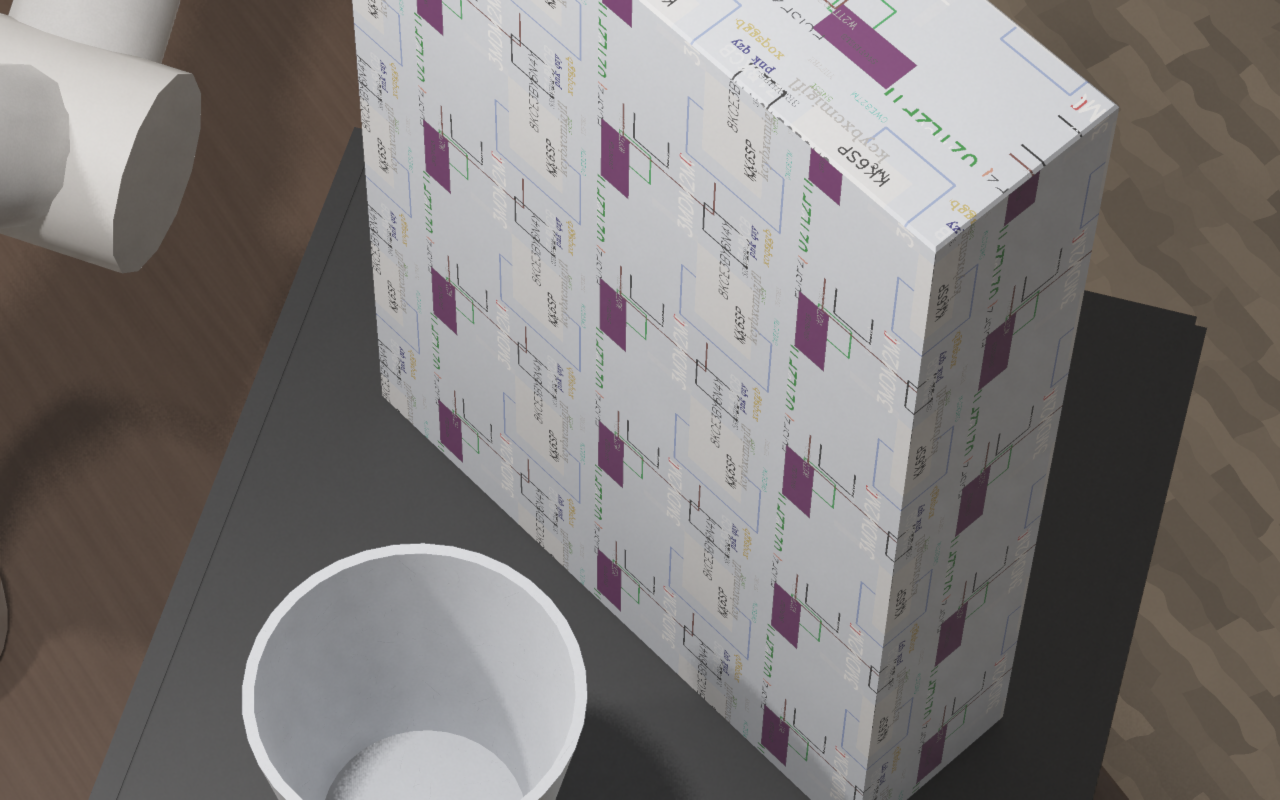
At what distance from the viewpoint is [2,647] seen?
146.7cm

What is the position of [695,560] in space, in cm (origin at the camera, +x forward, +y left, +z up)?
(107.1, -1.5, -4.3)

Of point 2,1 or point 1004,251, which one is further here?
point 2,1

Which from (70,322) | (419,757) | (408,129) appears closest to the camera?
(408,129)

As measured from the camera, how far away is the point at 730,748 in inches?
44.10

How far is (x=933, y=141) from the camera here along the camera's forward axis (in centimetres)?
87.7

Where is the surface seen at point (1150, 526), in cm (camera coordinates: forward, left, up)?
(116.0, -14.8, -3.7)

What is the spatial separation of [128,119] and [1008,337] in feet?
1.497

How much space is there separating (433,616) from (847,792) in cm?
12.3

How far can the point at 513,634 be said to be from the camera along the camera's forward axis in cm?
107.2

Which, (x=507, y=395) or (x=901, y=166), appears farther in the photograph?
(x=507, y=395)

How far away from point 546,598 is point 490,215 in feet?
0.337

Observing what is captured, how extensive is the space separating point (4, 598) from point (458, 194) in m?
0.480

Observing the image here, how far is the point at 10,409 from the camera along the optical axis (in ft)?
5.018

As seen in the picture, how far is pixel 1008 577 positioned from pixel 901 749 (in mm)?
63

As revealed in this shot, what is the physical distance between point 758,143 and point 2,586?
0.648 metres

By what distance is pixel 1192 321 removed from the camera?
47.24 inches

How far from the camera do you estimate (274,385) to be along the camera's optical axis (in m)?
1.183

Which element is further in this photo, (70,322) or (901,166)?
(70,322)

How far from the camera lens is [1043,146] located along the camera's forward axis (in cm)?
87.7

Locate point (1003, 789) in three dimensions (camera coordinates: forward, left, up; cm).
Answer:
(111.4, -10.1, -10.9)

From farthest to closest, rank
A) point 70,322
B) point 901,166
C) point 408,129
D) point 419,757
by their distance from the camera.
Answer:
point 70,322 → point 419,757 → point 408,129 → point 901,166

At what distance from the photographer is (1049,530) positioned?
1.160m
